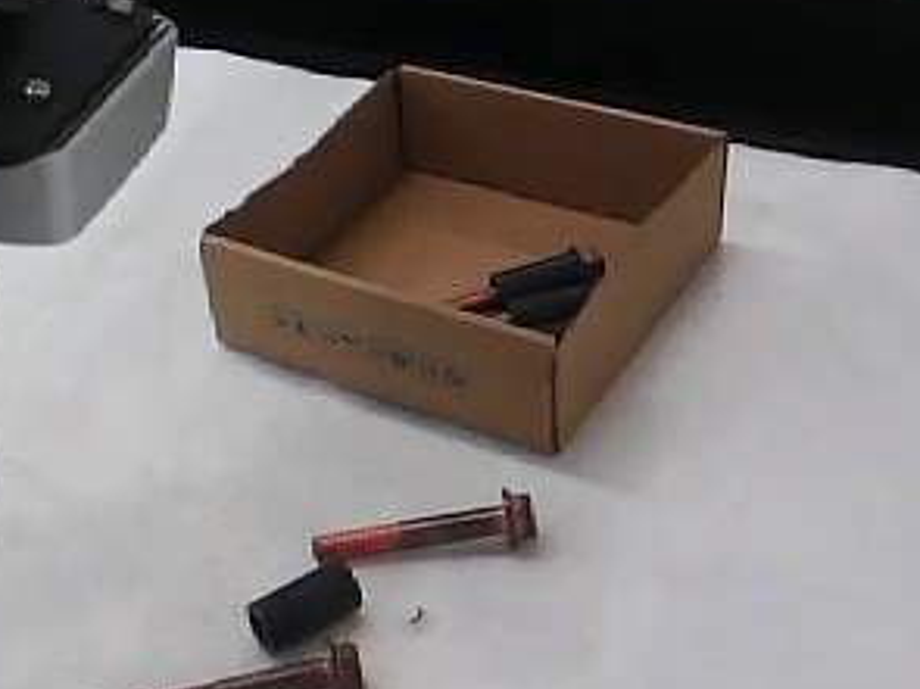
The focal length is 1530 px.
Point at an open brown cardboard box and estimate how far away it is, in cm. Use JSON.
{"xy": [382, 344], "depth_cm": 54.8}
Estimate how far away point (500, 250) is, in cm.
63.2
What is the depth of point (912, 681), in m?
0.45
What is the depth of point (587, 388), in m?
0.54
